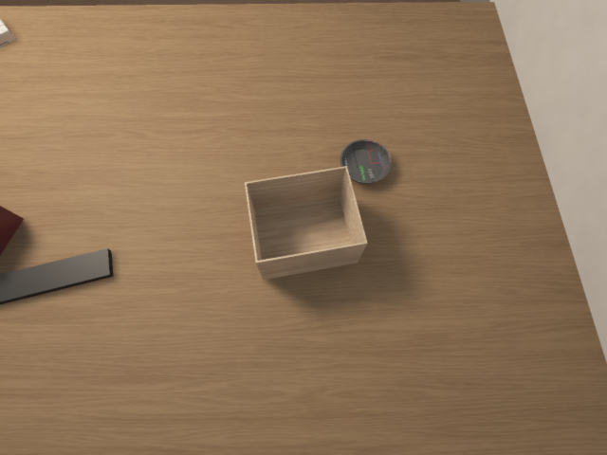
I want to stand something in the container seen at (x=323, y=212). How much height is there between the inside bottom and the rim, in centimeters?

6.0

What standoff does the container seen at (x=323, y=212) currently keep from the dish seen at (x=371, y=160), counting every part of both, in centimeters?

1.8

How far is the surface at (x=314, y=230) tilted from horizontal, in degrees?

0

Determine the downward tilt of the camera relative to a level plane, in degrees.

68

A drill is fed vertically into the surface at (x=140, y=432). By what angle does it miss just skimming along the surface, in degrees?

90

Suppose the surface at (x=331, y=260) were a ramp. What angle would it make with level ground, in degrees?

90

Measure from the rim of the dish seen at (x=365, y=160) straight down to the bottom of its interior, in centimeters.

1.0

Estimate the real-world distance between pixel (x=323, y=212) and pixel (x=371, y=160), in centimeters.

8.6

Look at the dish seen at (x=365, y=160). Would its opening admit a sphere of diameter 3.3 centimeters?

Yes.

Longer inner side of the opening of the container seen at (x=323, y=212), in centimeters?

9.5

